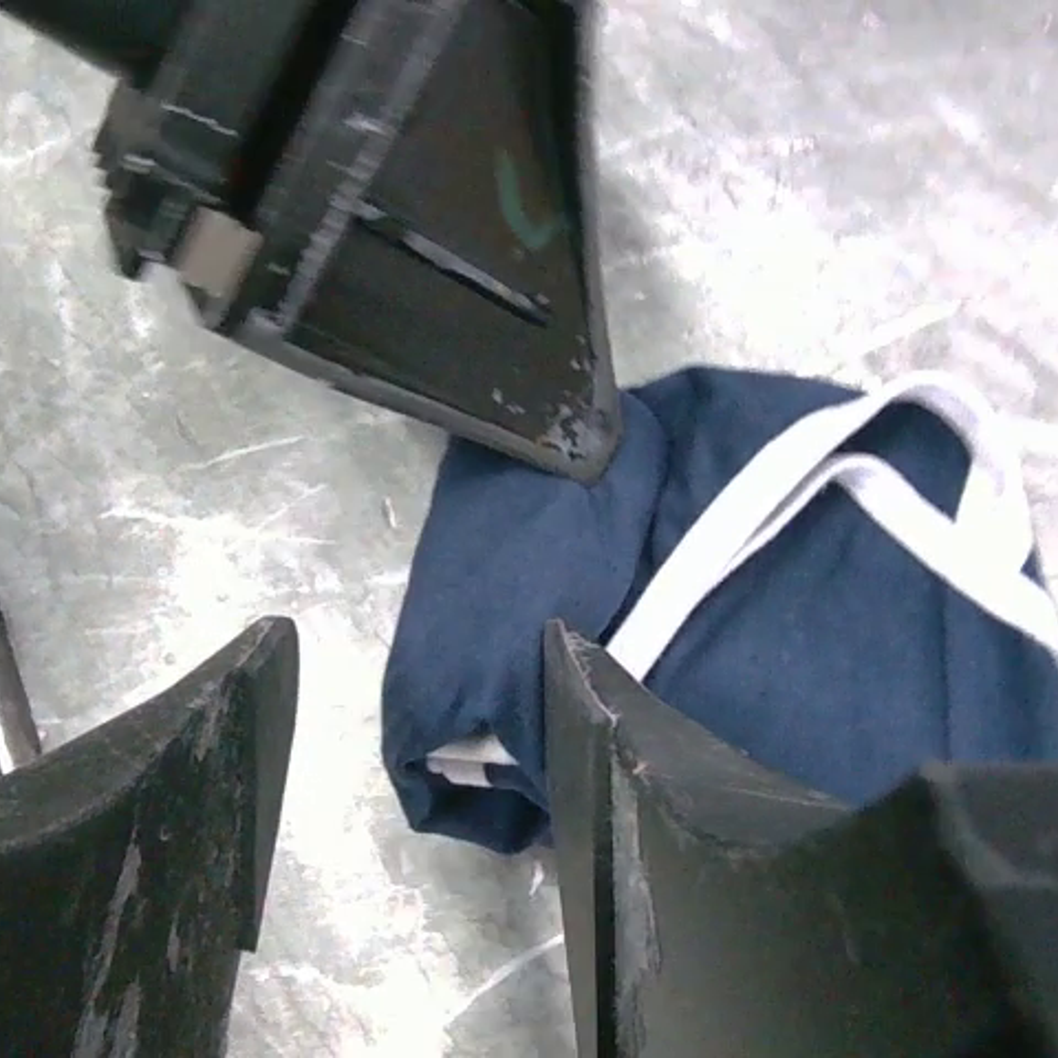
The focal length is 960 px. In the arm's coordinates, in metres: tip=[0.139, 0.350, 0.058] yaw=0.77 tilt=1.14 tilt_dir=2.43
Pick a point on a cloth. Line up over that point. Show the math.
Cloth: pixel (827, 611)
Going straight down, the gripper lands at: (449, 661)
Offset right in the picture ≈ 0.069 m
Offset up in the picture ≈ 0.011 m
Picture right, in the arm's axes = (cos(yaw), sin(yaw)) = (cos(0.77), sin(0.77)) = (0.718, 0.696)
Picture up, in the arm's axes = (-sin(yaw), cos(yaw)) = (-0.696, 0.718)
Move = offset right · picture right + offset up · picture up = 0.069 · (0.718, 0.696) + 0.011 · (-0.696, 0.718) = (0.042, 0.056) m
New position = tip + move = (0.139, 0.350) + (0.042, 0.056) = (0.181, 0.406) m
Length of the move = √(0.042² + 0.056²) = 0.070 m
Lined up before the move (within 0.02 m)? 0.070 ≥ 0.02, so no
